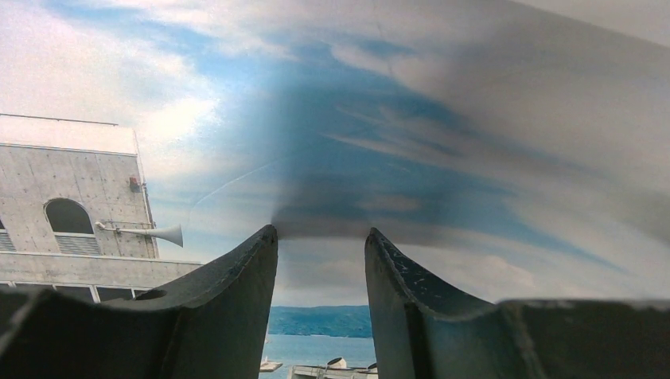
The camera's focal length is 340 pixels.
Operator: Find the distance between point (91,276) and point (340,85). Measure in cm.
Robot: Around 15 centimeters.
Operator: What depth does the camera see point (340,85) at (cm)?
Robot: Around 12 centimeters.
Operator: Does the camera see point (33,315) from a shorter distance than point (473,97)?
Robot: Yes.
